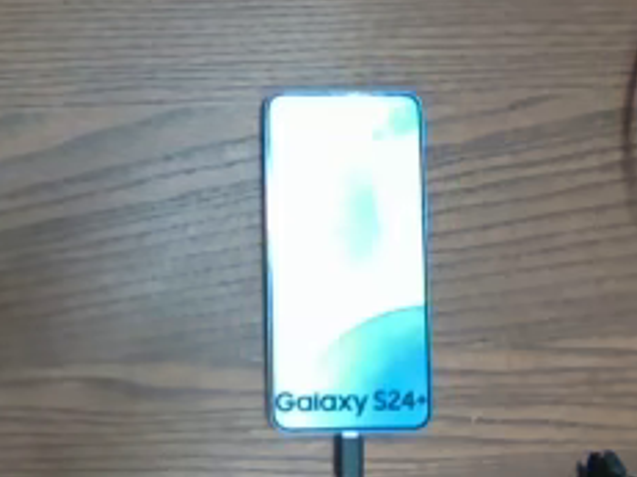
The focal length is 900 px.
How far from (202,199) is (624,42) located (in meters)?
0.225

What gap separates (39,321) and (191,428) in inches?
3.38

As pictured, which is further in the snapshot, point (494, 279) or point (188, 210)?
point (494, 279)

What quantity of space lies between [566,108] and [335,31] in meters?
0.120

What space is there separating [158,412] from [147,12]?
189 millimetres

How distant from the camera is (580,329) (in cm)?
46.0

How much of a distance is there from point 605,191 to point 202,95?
20.2 centimetres

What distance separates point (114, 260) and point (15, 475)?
10.8cm

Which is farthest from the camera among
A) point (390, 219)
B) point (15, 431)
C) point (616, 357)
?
point (616, 357)

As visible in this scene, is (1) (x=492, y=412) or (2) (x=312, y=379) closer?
(2) (x=312, y=379)

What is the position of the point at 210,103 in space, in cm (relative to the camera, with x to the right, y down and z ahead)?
(-5.2, -6.4, 42.4)

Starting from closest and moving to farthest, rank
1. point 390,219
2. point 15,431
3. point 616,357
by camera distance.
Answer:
1. point 15,431
2. point 390,219
3. point 616,357

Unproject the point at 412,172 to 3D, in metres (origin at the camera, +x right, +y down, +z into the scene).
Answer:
(0.042, -0.031, 0.434)

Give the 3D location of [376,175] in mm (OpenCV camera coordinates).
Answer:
(25, -30, 429)

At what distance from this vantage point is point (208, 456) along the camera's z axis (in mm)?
416

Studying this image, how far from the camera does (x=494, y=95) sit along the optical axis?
0.456 metres

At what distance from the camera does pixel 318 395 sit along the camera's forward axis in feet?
1.371

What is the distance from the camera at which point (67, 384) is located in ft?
1.322

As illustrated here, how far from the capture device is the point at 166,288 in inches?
16.34

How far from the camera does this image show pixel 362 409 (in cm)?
42.2

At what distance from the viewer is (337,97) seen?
427 mm

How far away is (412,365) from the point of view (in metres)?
0.429
